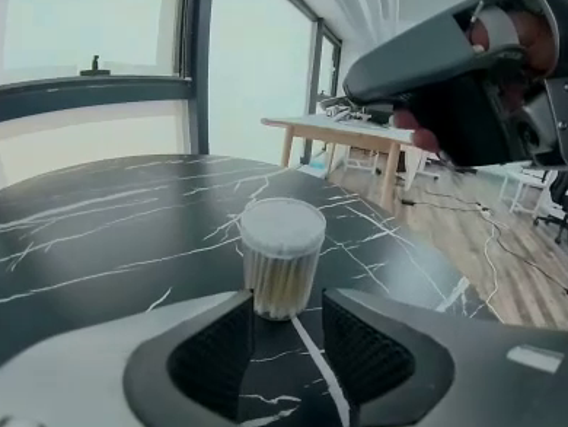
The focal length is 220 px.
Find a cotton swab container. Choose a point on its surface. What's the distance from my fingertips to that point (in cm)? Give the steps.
Where the fingertips would meet: pixel (302, 285), depth: about 11.0 cm
Cotton swab container: pixel (281, 229), depth: about 13.1 cm
Forward = object depth - fingertip depth = 13.1 - 11.0 = 2.1 cm
Right of the fingertips: about -1.1 cm
Down from the fingertips: about -2.6 cm
Total distance = sqrt(forward^2 + right^2 + down^2) = sqrt(2.1^2 + (-1.1)^2 + (-2.6)^2) = 3.5 cm
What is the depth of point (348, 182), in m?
2.509
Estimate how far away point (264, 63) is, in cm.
150.8
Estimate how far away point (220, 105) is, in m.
1.222
